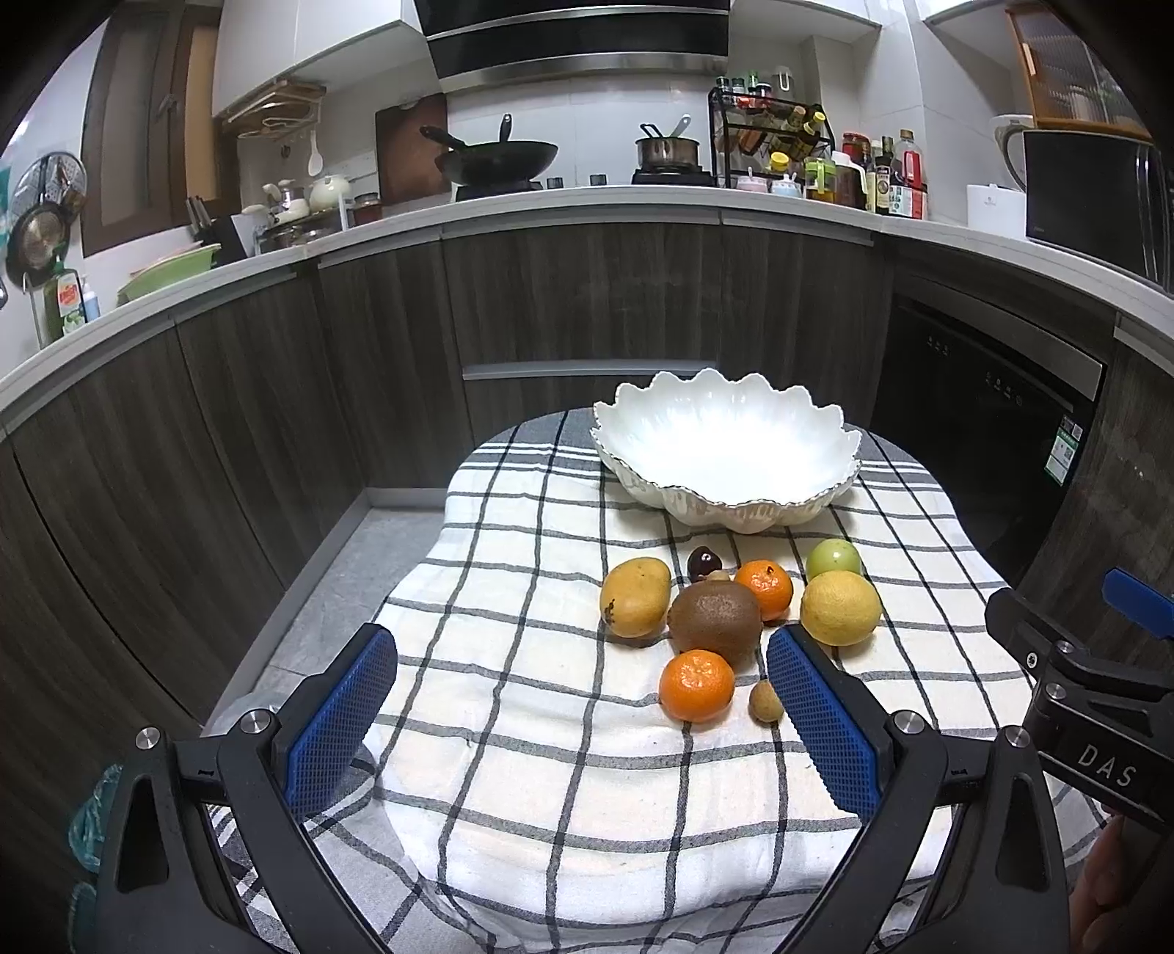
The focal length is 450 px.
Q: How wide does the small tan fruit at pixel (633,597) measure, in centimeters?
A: I'd say 4.8 cm.
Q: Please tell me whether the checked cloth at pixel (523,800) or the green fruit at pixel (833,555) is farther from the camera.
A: My answer is the green fruit.
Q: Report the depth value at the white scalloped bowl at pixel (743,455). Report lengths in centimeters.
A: It's 50.7 cm away.
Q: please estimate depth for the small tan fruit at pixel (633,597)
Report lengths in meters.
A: Maybe 0.299 m.
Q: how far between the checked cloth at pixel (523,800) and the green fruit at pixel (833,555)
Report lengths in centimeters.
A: Estimated: 27.8 cm.
